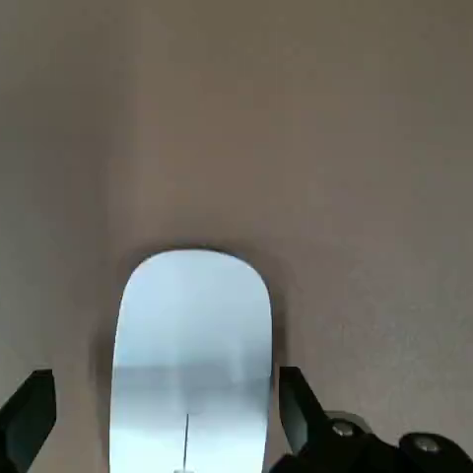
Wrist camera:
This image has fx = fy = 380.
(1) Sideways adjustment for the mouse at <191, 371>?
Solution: 0.9 centimeters right
